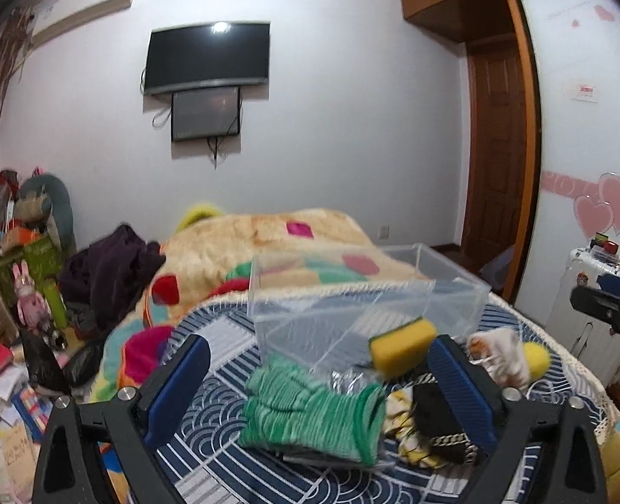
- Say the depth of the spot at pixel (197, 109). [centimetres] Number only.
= 122
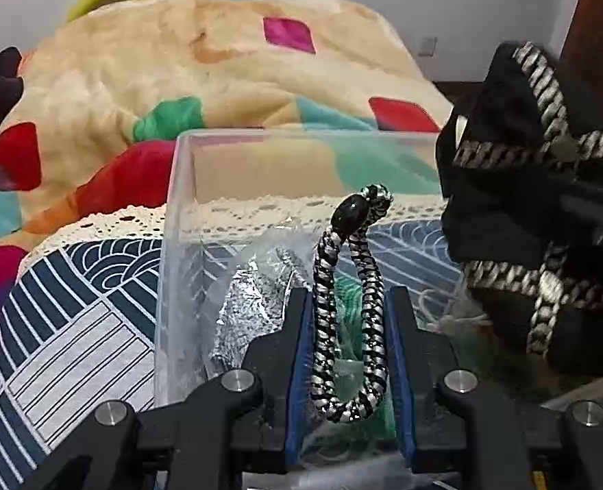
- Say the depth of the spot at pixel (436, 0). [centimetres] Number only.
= 146
